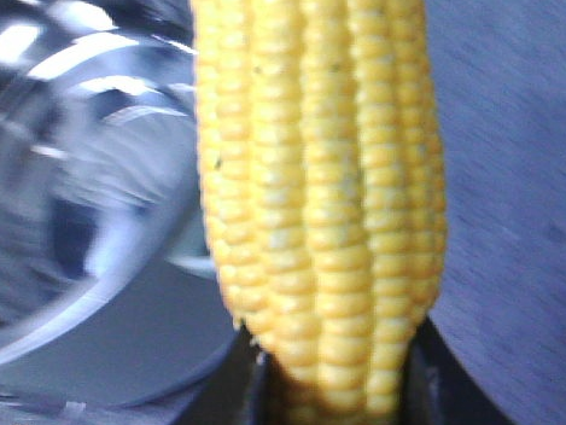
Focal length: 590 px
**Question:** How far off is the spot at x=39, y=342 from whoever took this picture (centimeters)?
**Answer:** About 22.4 cm from the camera.

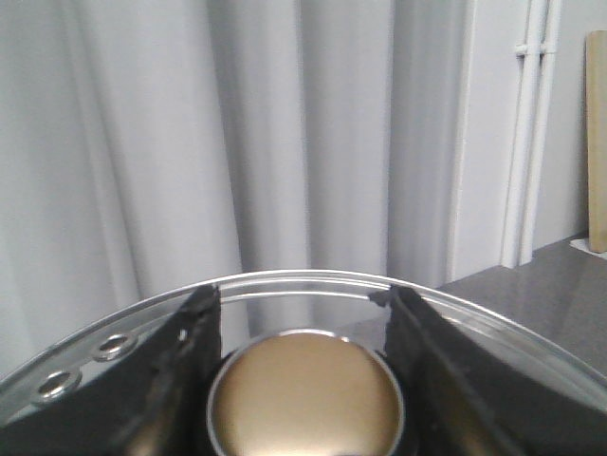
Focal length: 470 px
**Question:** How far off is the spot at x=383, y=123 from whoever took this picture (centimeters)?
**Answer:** About 62.9 cm from the camera.

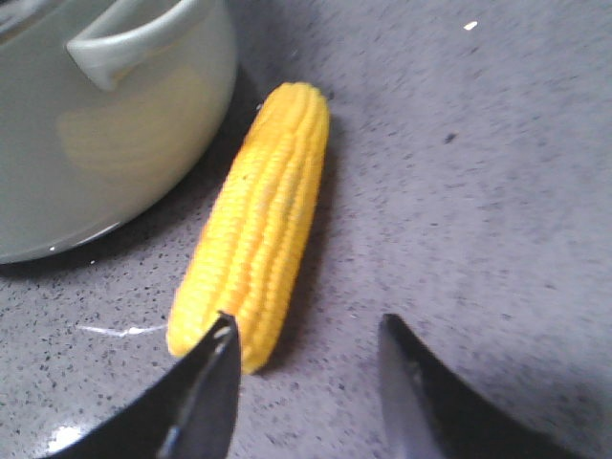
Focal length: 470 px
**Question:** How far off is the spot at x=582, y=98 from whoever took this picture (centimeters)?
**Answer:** About 27.1 cm from the camera.

